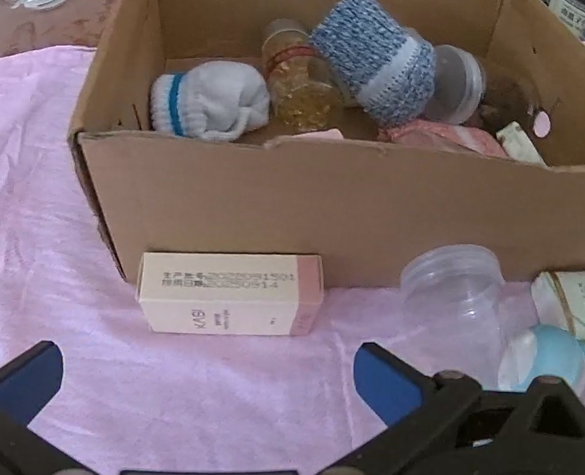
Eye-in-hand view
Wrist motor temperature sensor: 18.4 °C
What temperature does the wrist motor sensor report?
The wrist motor sensor reports 18.4 °C.
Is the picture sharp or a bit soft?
The picture is a bit soft, with fine details smeared.
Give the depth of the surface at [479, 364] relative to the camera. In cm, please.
22
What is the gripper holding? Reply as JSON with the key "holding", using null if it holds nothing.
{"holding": null}
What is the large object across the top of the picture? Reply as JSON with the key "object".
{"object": "open cardboard box"}
